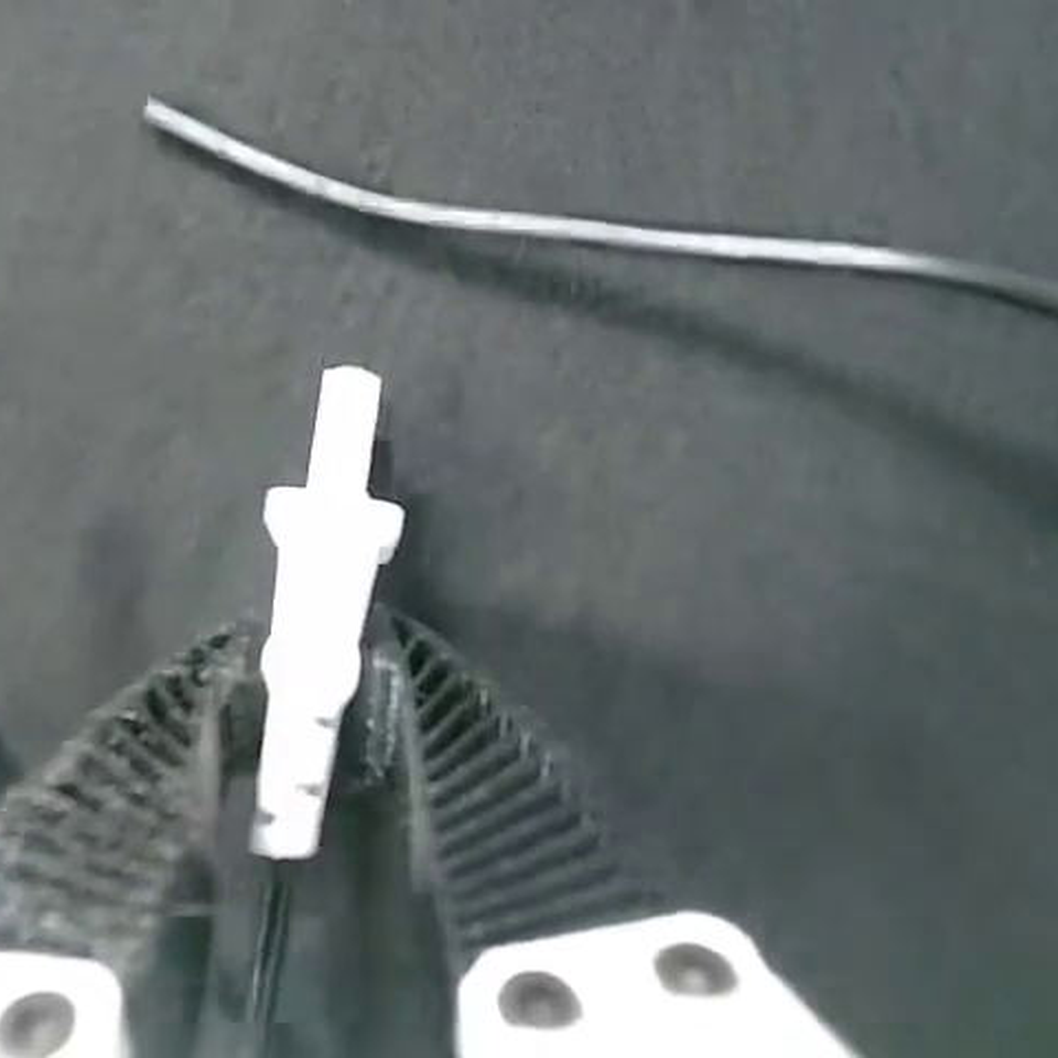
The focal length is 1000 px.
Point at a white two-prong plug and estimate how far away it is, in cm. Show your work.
Pixel: (318, 578)
Edges: (321, 834), (339, 367)
Apparent size = sqrt((339 - 321)^2 + (834 - 367)^2) = 467 px
True size: about 5.6 cm
Distance = focal length * true size / apparent size = 1000 * 5.6 / 467 = 12.0 cm
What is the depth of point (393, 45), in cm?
13.5
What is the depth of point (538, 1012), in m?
0.07
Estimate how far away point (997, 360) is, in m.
0.12
